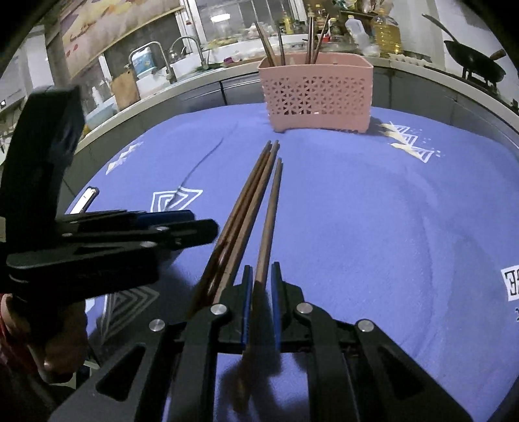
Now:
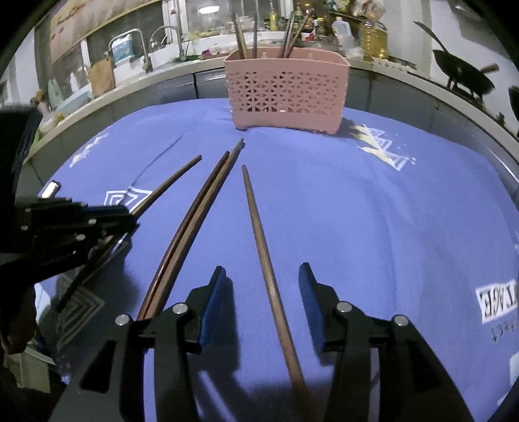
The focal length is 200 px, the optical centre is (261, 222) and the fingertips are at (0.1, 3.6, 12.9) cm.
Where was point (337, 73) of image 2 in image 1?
[362, 75]
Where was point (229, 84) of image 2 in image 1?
[265, 90]
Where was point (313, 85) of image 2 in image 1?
[342, 87]
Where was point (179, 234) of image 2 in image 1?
[232, 231]
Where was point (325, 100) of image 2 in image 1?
[354, 101]
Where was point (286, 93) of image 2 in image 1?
[319, 96]
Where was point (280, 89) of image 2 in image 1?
[313, 92]
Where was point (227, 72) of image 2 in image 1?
[260, 78]
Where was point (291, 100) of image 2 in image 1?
[324, 102]
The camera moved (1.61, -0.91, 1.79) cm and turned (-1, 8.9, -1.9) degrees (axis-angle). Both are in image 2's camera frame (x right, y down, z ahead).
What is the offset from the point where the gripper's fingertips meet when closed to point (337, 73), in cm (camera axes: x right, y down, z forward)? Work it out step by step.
Same point in image 1: (362, 75)
Lens distortion: too large to triangulate
Depth ≈ 18.4 cm
Right of the camera ≈ 9.4 cm
Down from the camera ≈ -18.4 cm
From the fingertips = (right, down, depth) - fingertips = (9.4, -18.4, 18.4) - (0.1, 3.6, 12.9) = (9.3, -22.0, 5.5) cm
If I closed now, would that point be between the fingertips? no
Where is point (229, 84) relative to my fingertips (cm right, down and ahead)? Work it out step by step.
Same point in image 1: (265, 90)
Lens distortion: too large to triangulate
Depth ≈ 21.6 cm
Right of the camera ≈ -4.2 cm
Down from the camera ≈ -18.1 cm
From the fingertips = (right, down, depth) - fingertips = (-4.2, -18.1, 21.6) - (0.1, 3.6, 12.9) = (-4.3, -21.7, 8.7) cm
If I closed now, would that point be between the fingertips? no
